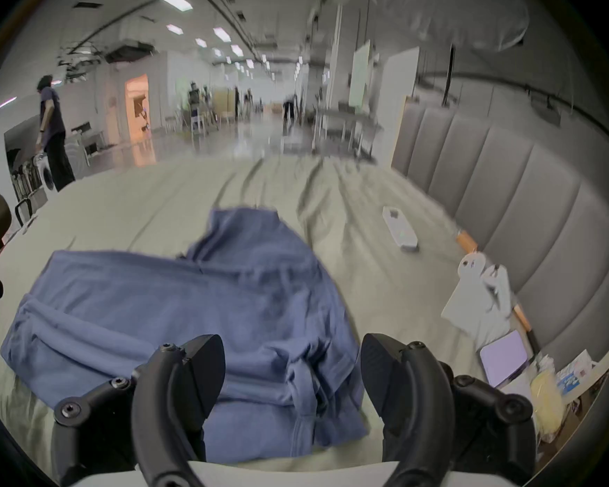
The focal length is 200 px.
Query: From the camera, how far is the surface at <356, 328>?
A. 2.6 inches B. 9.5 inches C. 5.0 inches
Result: B
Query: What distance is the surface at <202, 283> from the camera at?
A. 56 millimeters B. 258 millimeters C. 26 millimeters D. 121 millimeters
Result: B
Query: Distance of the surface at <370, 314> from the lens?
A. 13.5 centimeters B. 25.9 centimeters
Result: B
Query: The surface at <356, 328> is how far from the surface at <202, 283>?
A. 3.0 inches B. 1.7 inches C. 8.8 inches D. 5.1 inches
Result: C
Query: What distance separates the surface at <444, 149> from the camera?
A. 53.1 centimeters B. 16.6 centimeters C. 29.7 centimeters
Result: A
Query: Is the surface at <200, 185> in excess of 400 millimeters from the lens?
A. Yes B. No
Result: A
